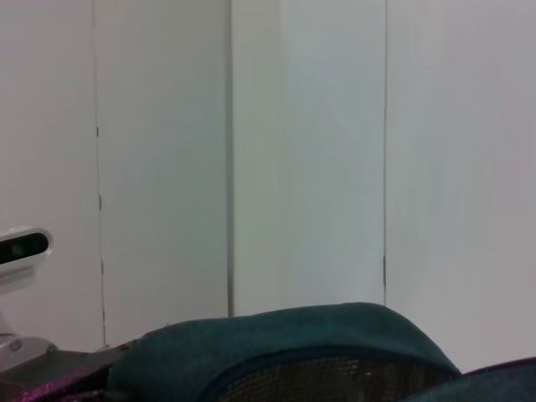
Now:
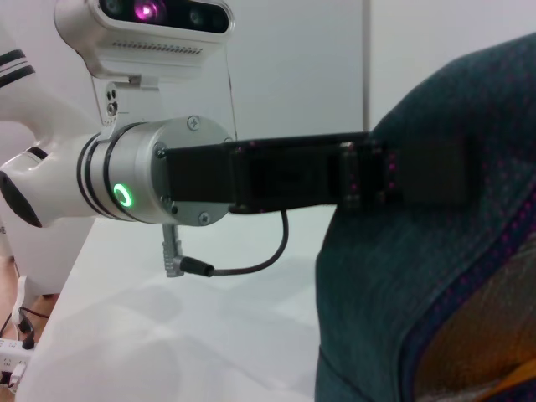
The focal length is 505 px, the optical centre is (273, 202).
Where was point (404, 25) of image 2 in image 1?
[256, 228]
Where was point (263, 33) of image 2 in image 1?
[137, 227]
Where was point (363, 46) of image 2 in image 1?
[225, 241]
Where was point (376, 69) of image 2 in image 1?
[237, 261]
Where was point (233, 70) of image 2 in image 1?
[106, 259]
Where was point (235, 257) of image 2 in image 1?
out of view
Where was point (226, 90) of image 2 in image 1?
[97, 276]
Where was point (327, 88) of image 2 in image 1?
[195, 275]
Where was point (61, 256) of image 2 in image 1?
out of view
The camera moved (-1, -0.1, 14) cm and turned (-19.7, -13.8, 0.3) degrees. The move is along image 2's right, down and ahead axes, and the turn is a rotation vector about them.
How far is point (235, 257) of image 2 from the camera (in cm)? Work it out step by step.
In image 1: out of view, so can't triangulate
Estimated depth ≈ 50.6 cm
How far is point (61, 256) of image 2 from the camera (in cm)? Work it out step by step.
In image 1: out of view, so can't triangulate
Estimated depth ≈ 173.9 cm
